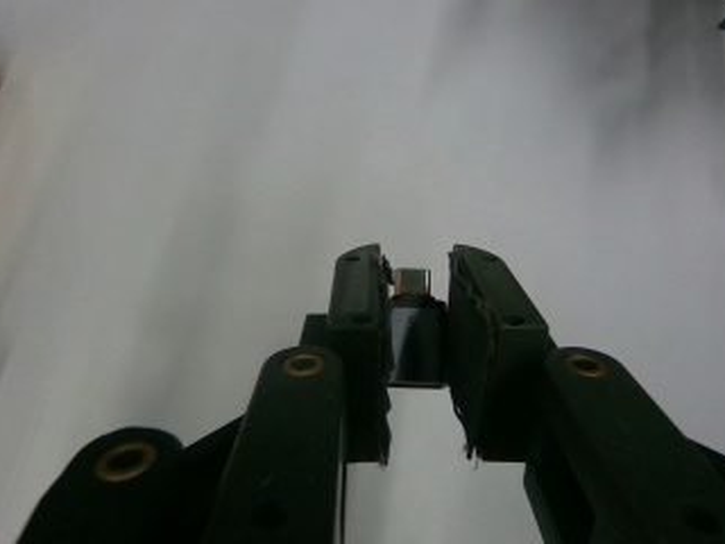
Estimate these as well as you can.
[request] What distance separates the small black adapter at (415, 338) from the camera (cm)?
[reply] 9.1
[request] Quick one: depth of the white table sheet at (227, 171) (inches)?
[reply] 8.3
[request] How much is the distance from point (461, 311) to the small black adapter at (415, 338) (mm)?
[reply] 10
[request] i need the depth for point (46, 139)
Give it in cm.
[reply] 21.9
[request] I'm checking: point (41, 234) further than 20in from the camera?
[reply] Nope
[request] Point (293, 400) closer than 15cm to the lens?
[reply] Yep
